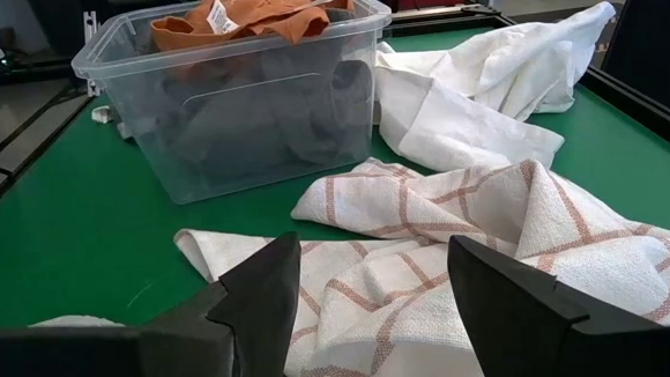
<question>Which object, the spot at pixel (x=56, y=111) or the spot at pixel (x=578, y=280), has more distance to the camera? Reply in plain English.</question>
<answer>the spot at pixel (x=56, y=111)</answer>
<question>Given the spot at pixel (x=20, y=206) and the spot at pixel (x=203, y=74), return the one closer to the camera. Reply in plain English.</question>
<answer>Going with the spot at pixel (x=203, y=74).</answer>
<question>How far does the spot at pixel (x=424, y=97) lie from the point of view of this shot? Reply in plain English.</question>
<answer>Roughly 39.0 cm from the viewpoint.</answer>
<question>Quick one: depth of the spot at pixel (x=494, y=244)? Reply in plain English.</question>
<answer>Roughly 24.8 cm from the viewpoint.</answer>
<question>What is the distance between the camera and the spot at pixel (x=580, y=16)? Reply in plain English.</question>
<answer>Roughly 40.2 cm.</answer>
